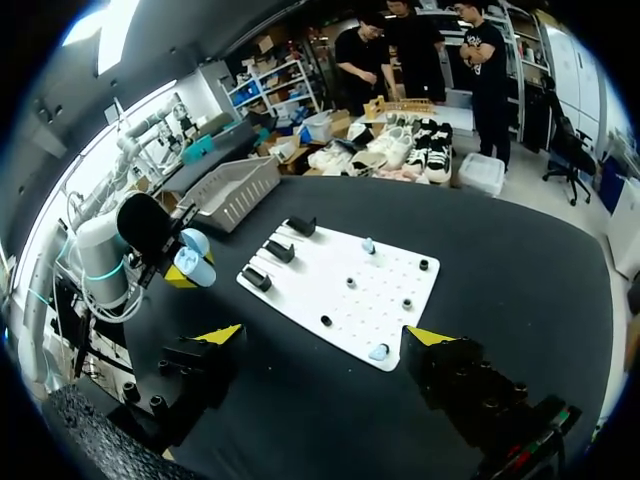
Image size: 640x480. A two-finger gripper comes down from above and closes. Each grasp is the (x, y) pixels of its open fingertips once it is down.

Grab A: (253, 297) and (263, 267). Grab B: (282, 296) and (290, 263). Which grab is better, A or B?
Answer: A

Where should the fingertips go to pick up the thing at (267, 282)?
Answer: [[253, 293], [268, 273]]

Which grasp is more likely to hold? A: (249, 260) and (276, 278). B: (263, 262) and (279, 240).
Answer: B

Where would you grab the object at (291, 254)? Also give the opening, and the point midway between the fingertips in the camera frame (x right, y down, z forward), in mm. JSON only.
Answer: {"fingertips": [[265, 255], [299, 263]], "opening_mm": 77, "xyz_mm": [-71, 13, 343]}

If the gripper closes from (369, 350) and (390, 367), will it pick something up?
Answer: Yes

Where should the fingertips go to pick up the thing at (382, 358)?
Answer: [[367, 342], [395, 372]]

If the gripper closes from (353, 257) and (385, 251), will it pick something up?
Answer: Yes

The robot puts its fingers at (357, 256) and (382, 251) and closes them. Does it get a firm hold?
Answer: Yes

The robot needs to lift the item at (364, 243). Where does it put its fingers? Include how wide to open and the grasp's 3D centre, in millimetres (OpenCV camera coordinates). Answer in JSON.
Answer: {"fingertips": [[357, 257], [381, 251]], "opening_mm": 35, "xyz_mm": [63, 5, 290]}

